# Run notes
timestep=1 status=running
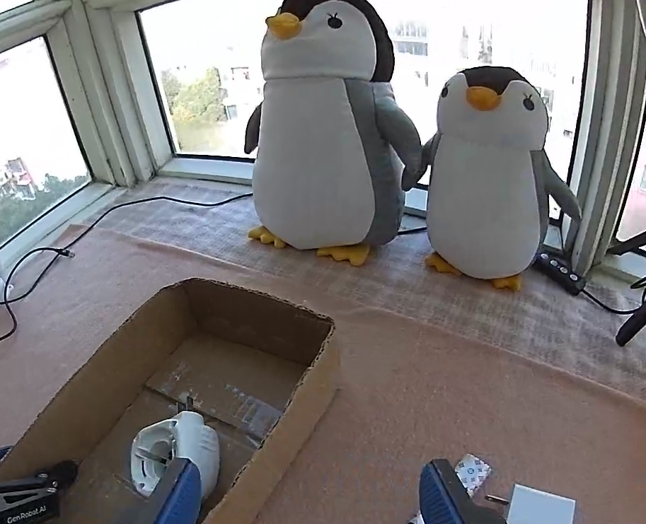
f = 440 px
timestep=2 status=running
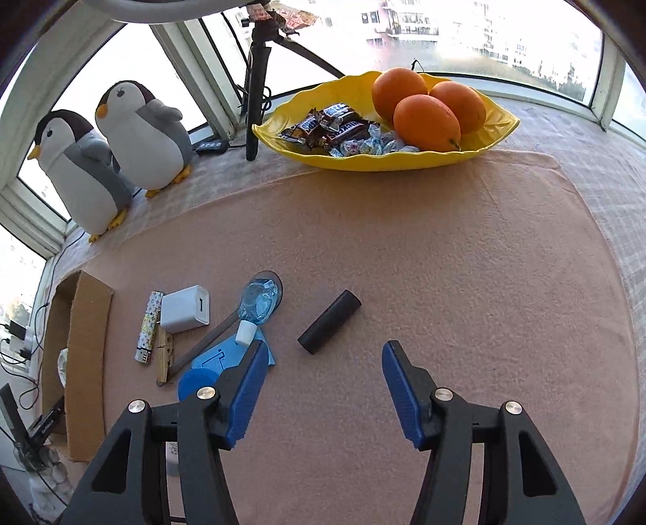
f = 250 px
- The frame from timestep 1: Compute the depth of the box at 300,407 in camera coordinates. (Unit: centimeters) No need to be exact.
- About 27 cm
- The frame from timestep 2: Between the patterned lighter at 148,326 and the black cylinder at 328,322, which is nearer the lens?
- The black cylinder
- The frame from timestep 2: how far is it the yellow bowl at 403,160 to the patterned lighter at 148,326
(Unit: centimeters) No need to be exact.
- About 29 cm
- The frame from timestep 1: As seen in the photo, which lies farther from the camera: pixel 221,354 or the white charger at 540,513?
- Pixel 221,354
